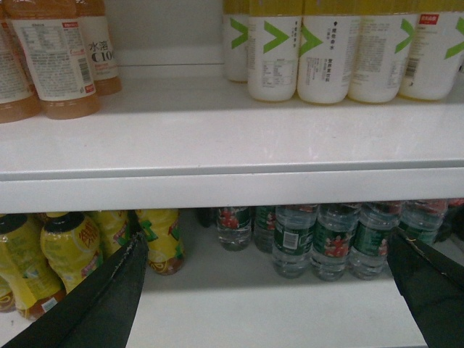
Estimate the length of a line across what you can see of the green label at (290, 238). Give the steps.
True size ~ 5.8 cm
Opposite edges: (274, 235), (310, 243)
Size in the image = sqrt((310 - 274)**2 + (243 - 235)**2) = 37 px
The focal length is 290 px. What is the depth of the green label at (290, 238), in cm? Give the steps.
Depth = focal length * true size / size in the image = 290 * 5.8 / 37 = 45.5 cm
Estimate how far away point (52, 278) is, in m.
0.416
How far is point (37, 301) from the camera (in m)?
0.405
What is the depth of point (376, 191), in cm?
25.2
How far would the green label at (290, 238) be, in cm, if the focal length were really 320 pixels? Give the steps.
Depth = focal length * true size / size in the image = 320 * 5.8 / 37 = 50.2 cm
